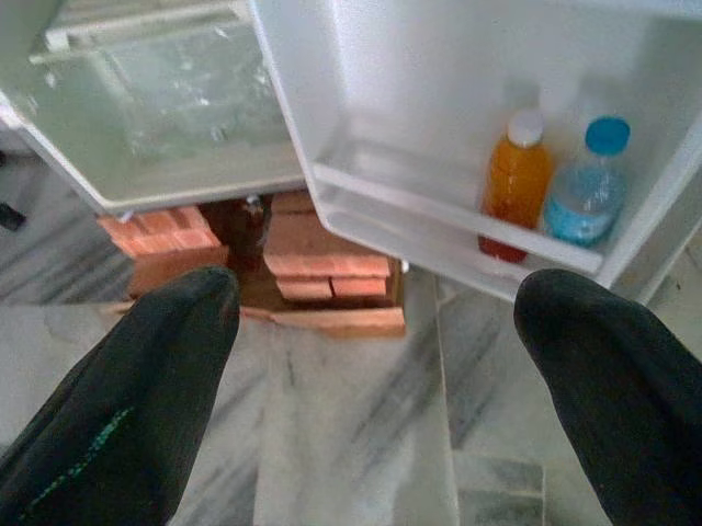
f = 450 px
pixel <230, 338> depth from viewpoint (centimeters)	9.9
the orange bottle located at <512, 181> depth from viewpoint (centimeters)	42.1
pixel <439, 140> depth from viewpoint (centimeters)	50.6
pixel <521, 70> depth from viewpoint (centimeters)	38.9
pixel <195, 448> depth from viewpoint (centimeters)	8.3
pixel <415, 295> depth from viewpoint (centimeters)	87.8
